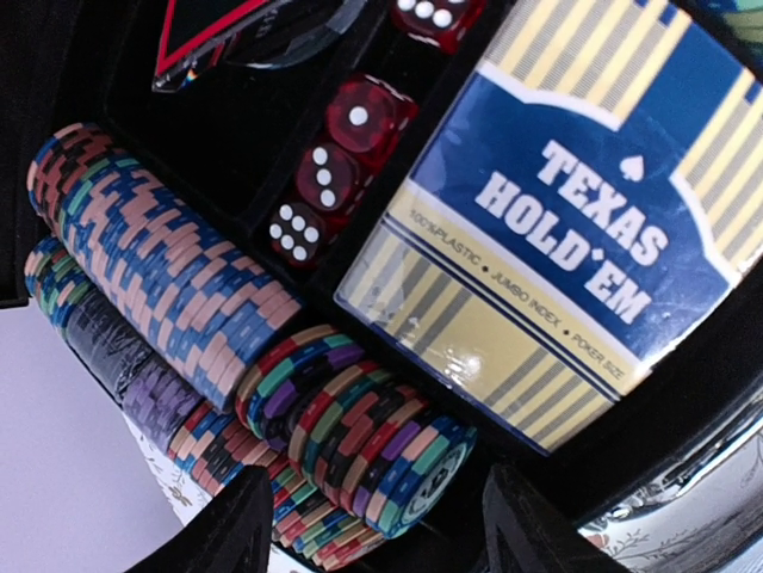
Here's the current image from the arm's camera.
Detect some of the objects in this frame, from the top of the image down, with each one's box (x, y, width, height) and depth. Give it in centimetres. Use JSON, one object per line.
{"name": "Texas Hold'em card box", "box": [336, 0, 427, 454], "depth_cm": 6.4}
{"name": "black card box", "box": [0, 0, 763, 573], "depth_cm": 6.0}
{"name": "red translucent die", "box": [327, 76, 91, 95], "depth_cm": 8.1}
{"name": "poker chip", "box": [27, 124, 275, 287], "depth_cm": 8.8}
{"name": "red translucent die", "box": [296, 141, 77, 75], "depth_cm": 8.8}
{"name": "red translucent die", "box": [267, 202, 76, 65], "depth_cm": 9.5}
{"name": "poker chip", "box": [247, 334, 106, 105], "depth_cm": 8.9}

